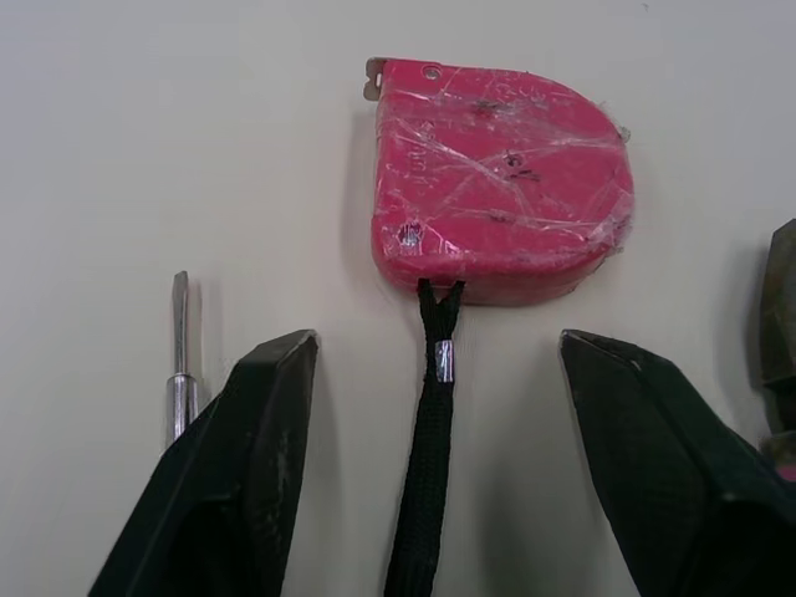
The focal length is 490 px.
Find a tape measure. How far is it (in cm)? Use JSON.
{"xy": [496, 173], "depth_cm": 10.4}
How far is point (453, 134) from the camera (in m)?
0.11
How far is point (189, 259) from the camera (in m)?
0.11
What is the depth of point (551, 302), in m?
0.11
